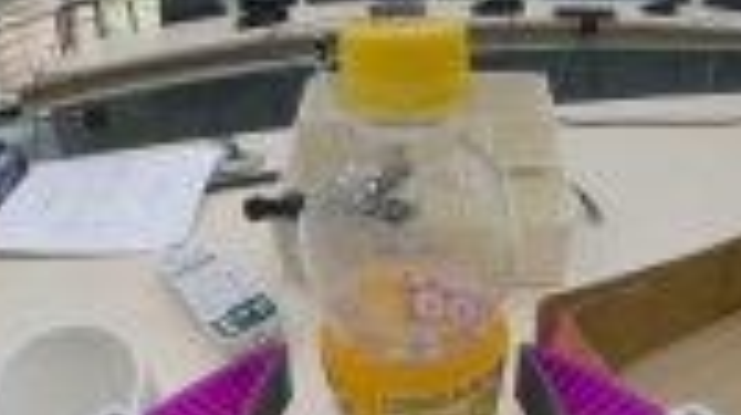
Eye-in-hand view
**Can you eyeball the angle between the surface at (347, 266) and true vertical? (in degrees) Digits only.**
17

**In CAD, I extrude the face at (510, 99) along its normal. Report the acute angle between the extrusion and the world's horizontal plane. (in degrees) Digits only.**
43

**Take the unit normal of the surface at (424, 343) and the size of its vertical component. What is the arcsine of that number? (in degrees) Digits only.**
1

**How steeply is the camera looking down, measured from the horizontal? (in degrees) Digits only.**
29

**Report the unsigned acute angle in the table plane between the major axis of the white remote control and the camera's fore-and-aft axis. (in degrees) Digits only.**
41

